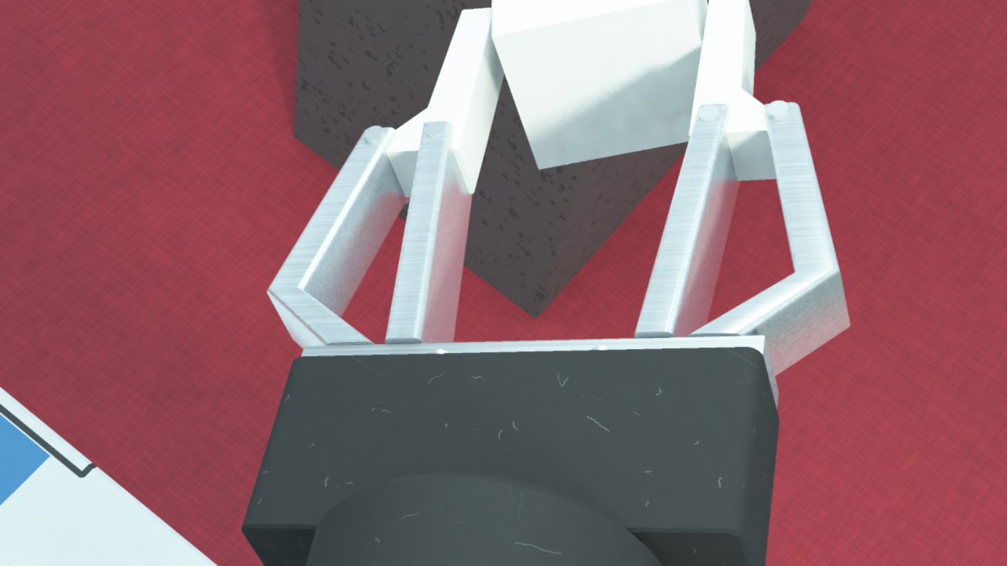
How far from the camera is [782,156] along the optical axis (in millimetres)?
389

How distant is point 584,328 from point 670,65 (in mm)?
1215

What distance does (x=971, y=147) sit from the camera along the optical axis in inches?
69.94

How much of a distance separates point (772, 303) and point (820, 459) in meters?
1.273

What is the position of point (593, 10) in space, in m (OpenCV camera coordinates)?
(0.020, -0.061, 0.415)

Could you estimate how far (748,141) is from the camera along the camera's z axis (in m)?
0.401

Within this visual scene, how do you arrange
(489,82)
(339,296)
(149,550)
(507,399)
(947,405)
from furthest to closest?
(947,405) → (149,550) → (489,82) → (339,296) → (507,399)

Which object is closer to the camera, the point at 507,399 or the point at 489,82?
the point at 507,399

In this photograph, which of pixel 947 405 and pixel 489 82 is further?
pixel 947 405

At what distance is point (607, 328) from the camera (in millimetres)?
1640

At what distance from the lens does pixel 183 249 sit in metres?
1.623

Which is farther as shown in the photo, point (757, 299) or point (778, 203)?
point (778, 203)

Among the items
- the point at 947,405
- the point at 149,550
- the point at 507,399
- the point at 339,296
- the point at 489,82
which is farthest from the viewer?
the point at 947,405

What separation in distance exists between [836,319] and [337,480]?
0.106 m

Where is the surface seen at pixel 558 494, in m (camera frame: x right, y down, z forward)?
(0.010, 0.037, 0.326)

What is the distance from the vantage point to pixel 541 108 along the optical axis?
436 millimetres

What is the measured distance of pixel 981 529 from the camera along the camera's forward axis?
159.7 cm

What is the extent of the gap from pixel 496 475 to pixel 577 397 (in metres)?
0.022

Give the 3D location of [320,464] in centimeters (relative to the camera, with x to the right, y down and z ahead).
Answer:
(-3.6, 3.6, 36.2)

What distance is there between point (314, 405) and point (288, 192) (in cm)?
130.3

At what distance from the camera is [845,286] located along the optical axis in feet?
5.543

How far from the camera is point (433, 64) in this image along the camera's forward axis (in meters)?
1.431

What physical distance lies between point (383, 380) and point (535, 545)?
0.223 feet
